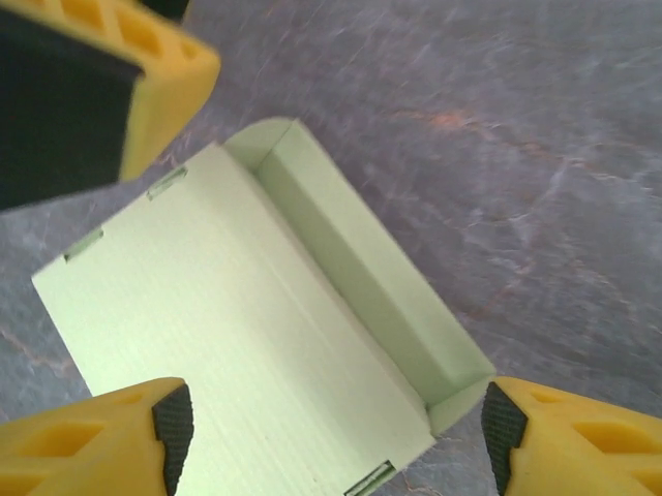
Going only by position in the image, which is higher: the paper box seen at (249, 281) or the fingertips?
the paper box seen at (249, 281)
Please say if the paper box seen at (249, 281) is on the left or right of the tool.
left
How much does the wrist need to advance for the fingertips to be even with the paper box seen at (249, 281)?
2.8 inches
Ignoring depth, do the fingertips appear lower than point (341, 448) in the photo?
no
